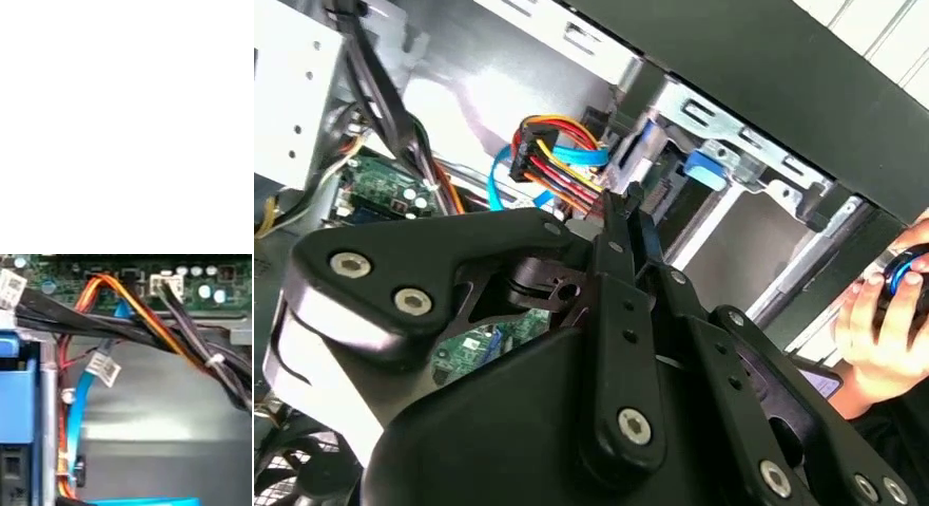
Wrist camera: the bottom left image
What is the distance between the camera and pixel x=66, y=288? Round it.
The depth is 31 centimeters.
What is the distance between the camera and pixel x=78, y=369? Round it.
The depth is 30 centimeters.
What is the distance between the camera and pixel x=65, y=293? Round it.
The depth is 31 centimeters.
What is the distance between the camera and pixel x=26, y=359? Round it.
The depth is 19 centimeters.
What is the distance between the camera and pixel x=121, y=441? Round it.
The depth is 34 centimeters.
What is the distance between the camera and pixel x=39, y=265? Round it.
The depth is 31 centimeters.
